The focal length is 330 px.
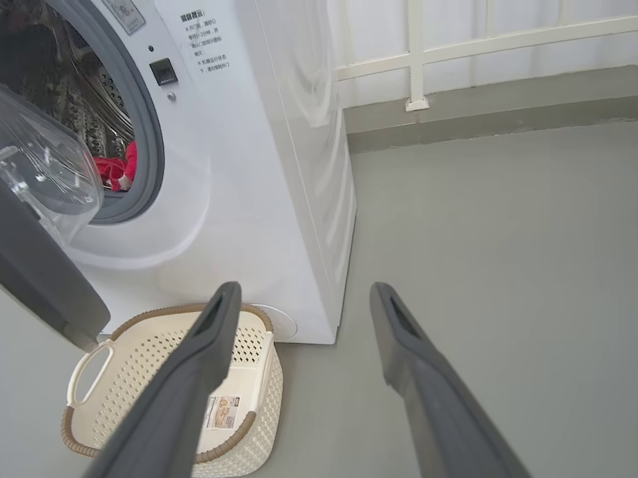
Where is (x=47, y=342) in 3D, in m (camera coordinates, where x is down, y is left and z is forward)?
(0.250, 0.648, 0.719)

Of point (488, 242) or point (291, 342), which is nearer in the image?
point (291, 342)

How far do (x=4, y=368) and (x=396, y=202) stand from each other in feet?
3.326

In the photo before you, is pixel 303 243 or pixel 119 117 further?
pixel 119 117

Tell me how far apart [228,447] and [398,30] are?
3.584 ft

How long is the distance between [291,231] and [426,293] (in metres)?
0.330

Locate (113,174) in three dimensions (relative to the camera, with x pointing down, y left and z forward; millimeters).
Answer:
(-102, 325, 489)

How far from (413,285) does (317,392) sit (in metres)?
0.261

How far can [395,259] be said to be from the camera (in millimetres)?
681

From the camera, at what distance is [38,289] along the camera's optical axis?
0.192 meters

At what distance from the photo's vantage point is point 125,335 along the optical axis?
512 millimetres

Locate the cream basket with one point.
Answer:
[135,392]

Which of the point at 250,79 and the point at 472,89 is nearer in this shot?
the point at 250,79

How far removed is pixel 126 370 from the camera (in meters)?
0.506

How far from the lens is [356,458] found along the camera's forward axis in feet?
1.397

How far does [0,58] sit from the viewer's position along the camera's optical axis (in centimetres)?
43.4

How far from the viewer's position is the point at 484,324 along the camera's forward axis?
20.88 inches

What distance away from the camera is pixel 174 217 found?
1.401 ft
